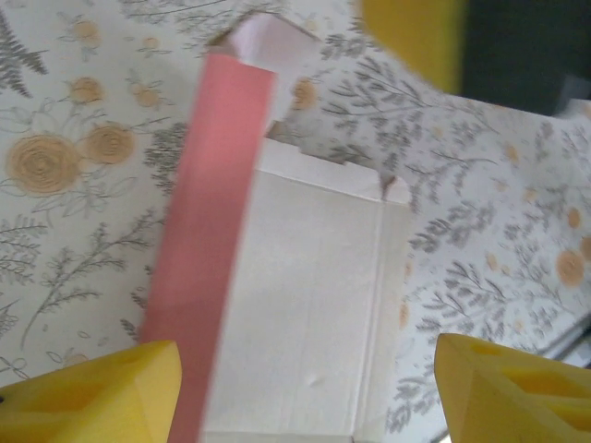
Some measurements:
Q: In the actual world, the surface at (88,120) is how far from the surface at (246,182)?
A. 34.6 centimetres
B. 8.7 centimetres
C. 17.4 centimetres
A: C. 17.4 centimetres
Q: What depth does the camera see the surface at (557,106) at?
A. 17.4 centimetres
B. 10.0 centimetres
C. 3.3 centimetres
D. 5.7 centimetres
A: B. 10.0 centimetres
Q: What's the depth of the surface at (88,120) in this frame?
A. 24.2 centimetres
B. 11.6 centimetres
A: A. 24.2 centimetres
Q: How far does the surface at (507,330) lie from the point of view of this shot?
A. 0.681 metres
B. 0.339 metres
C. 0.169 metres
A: B. 0.339 metres
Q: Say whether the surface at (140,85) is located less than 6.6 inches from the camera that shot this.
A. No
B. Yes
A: A. No
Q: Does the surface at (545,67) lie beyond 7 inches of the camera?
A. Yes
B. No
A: B. No
